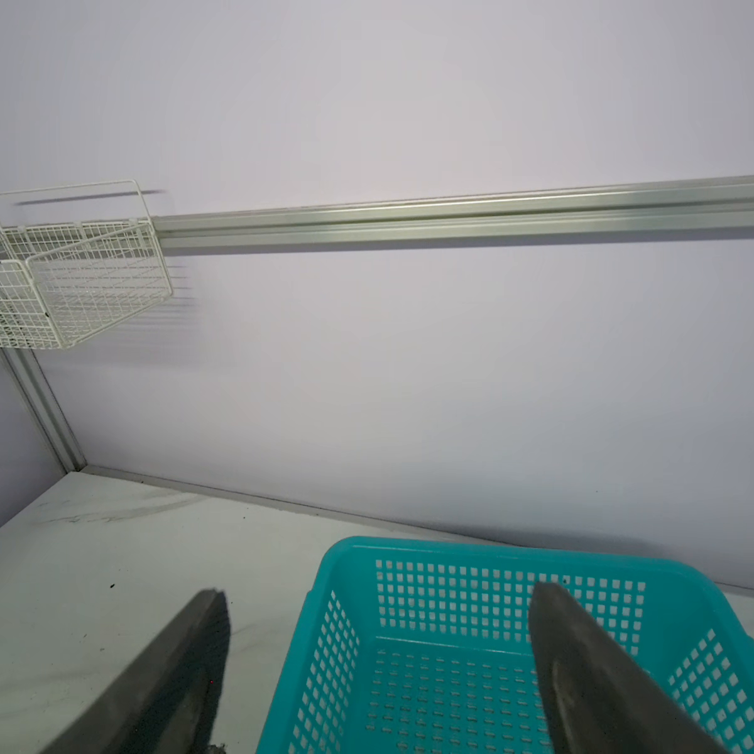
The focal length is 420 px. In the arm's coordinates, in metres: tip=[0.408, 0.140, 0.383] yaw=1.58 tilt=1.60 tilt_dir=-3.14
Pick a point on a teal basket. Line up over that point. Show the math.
Teal basket: pixel (408, 673)
Going straight down, the gripper lands: below the picture
Gap right in the picture ≈ -0.006 m
Gap up in the picture ≈ 0.197 m
Picture right, in the arm's axes = (cos(yaw), sin(yaw)) = (cos(1.58), sin(1.58)) = (-0.009, 1.000)
Picture up, in the arm's axes = (-sin(yaw), cos(yaw)) = (-1.000, -0.009)
Move = gap right × picture right + gap up × picture up = -0.006 × (-0.009, 1.000) + 0.197 × (-1.000, -0.009) = (-0.197, -0.008) m
Target = tip + move = (0.408, 0.140) + (-0.197, -0.008) = (0.211, 0.132) m
Distance to move = √((-0.197)² + (-0.008)²) = 0.197 m
Lined up to begin with (within 0.02 m)? 0.197 ≥ 0.02, so no
